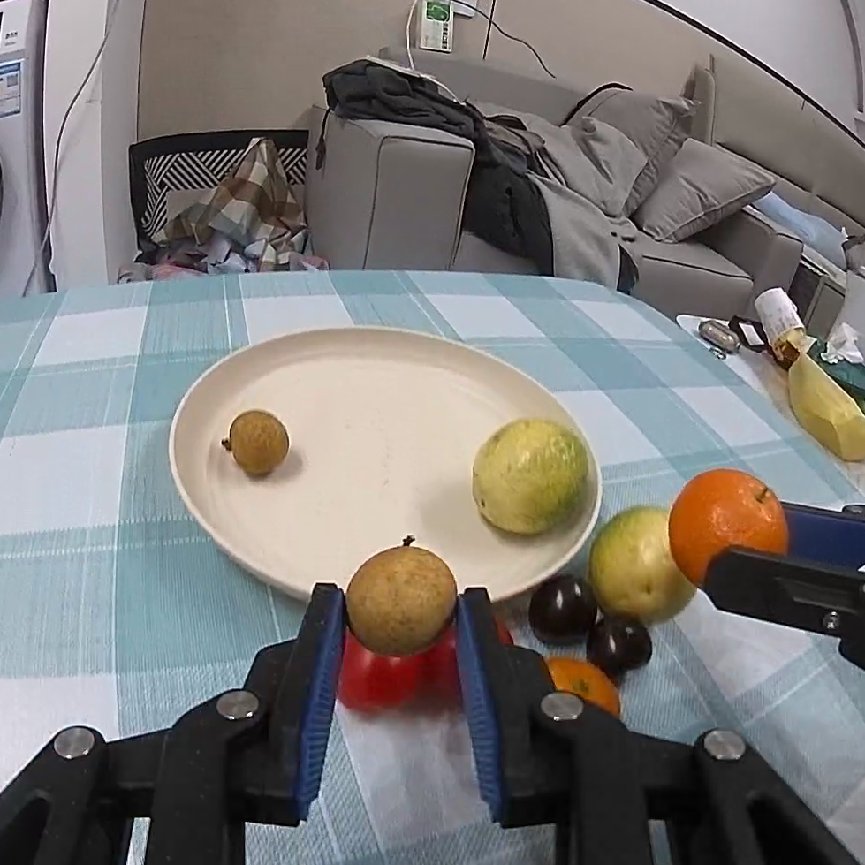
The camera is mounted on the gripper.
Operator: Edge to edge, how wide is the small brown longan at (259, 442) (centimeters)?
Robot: 2.9 cm
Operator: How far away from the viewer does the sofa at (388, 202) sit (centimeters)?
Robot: 88.3 cm
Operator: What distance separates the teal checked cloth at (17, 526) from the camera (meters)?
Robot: 0.199 m
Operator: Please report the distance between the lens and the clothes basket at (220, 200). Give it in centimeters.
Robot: 128.3 cm
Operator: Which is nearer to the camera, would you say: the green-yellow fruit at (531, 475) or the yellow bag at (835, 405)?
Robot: the green-yellow fruit
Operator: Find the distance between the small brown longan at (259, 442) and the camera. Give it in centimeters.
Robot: 22.8 cm
